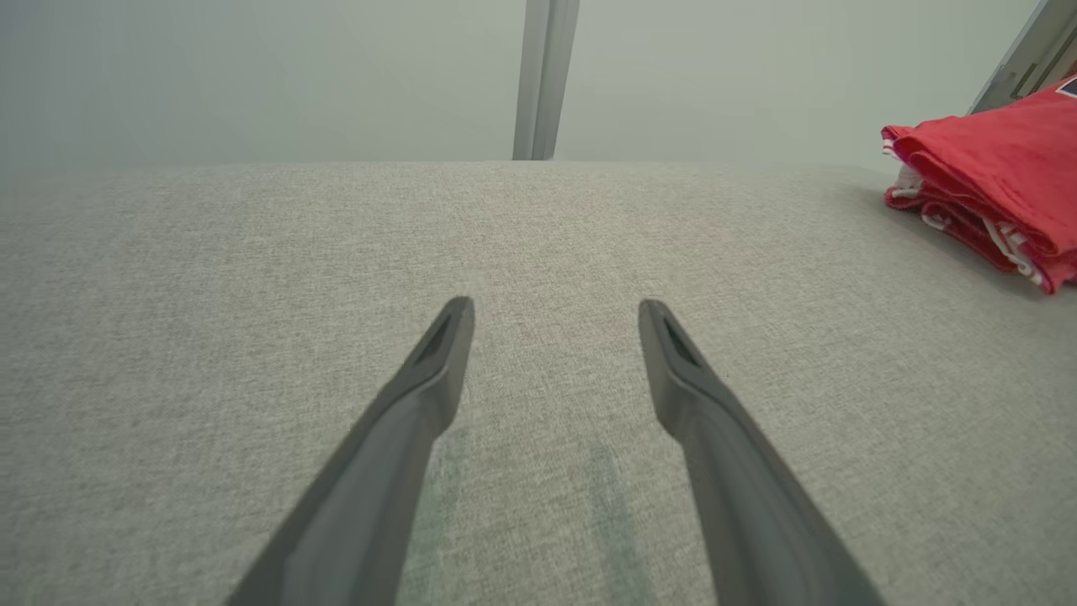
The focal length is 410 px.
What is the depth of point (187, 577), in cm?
9.3
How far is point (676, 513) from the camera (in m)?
0.122
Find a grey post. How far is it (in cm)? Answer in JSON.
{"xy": [547, 77], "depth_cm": 58.9}
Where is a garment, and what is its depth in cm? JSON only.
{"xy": [993, 178], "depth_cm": 28.7}
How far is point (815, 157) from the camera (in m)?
0.846
